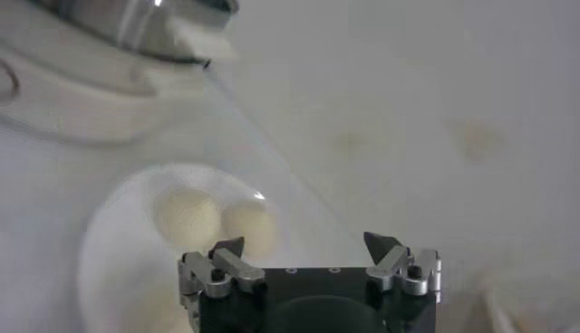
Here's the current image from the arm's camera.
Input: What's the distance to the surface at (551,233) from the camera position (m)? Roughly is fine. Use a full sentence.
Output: From the lens, the surface at (551,233) is about 0.52 m away.
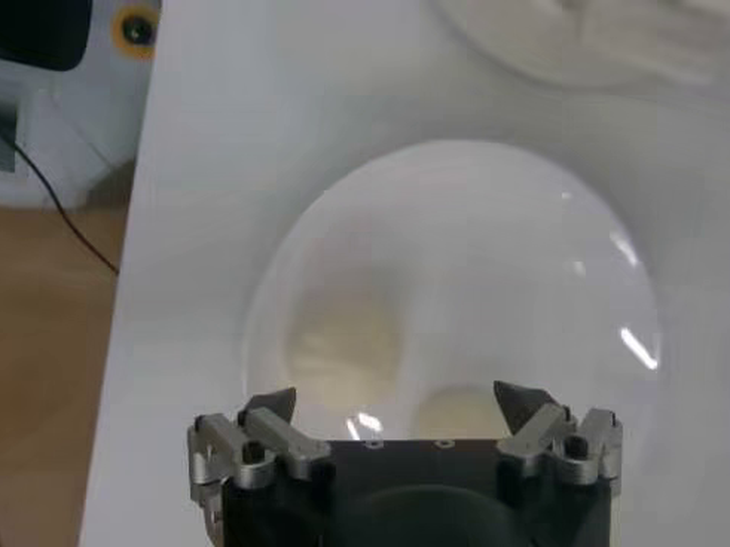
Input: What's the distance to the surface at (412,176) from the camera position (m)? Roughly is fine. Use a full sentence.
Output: From the lens, the surface at (412,176) is about 0.34 m away.
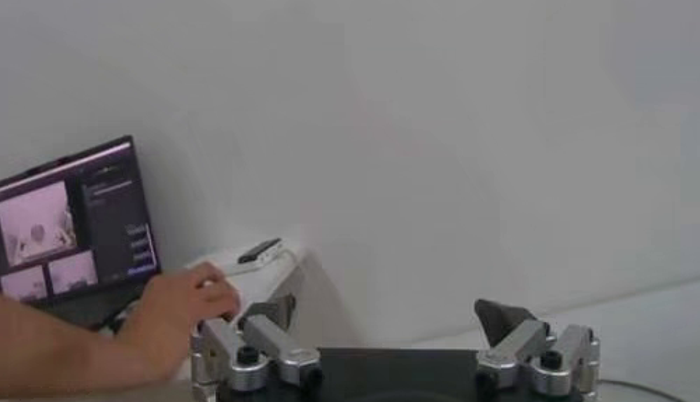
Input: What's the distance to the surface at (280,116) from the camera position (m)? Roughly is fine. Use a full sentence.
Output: From the lens, the surface at (280,116) is about 0.71 m away.
